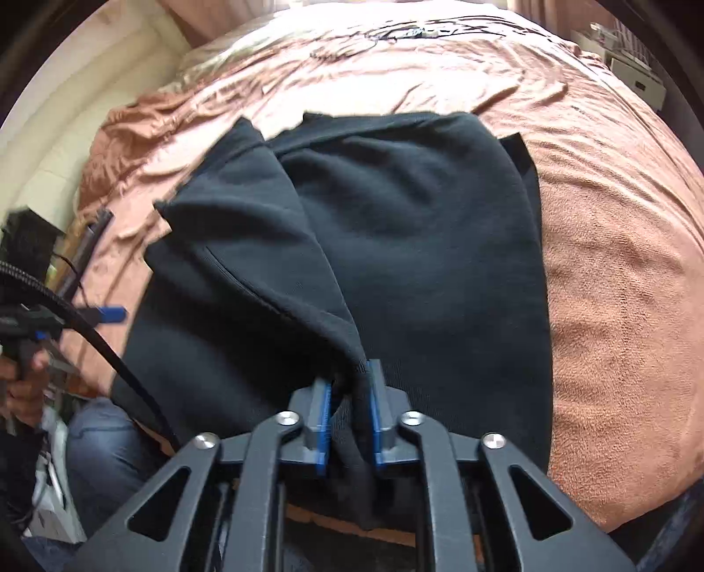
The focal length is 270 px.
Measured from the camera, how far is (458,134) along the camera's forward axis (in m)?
0.182

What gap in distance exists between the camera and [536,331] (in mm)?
130

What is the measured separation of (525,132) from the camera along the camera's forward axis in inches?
7.97

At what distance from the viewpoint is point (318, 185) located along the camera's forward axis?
202 millimetres

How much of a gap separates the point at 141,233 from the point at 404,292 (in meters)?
0.421

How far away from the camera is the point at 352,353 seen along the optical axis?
10.9 centimetres

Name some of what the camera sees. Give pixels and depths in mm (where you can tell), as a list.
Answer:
- black cable (107, 349)
- black garment (396, 242): 169 mm

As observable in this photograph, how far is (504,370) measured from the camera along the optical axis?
0.129 metres

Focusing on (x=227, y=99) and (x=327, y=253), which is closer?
(x=327, y=253)

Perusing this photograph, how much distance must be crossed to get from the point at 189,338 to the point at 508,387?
0.187 metres

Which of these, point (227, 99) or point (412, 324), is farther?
point (227, 99)

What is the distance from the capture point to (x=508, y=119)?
0.710ft

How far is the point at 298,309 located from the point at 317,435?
5.7 centimetres

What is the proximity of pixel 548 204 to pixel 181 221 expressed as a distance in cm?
26.8

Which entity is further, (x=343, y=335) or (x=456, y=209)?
(x=456, y=209)

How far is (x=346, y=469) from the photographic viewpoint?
0.104 metres

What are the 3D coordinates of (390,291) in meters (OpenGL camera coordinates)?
(0.022, 0.005, -0.156)

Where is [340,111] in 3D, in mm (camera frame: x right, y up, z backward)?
(-13, 245, -302)
